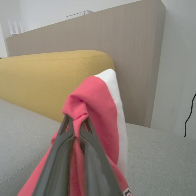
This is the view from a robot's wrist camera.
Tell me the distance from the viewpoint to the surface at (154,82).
The range from the camera to the surface at (154,82) is 918 millimeters.
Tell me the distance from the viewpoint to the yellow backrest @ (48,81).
The range from the camera to the yellow backrest @ (48,81) is 708 millimeters.
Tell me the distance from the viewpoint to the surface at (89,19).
The range from the camera to the surface at (89,19) is 838 millimeters.
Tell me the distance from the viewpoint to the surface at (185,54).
The range from the camera to the surface at (185,54) is 869 millimeters.
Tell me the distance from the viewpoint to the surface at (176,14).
The range from the camera to the surface at (176,14) is 848 millimeters.
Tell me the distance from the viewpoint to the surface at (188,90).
The range from the camera to the surface at (188,90) is 914 millimeters.
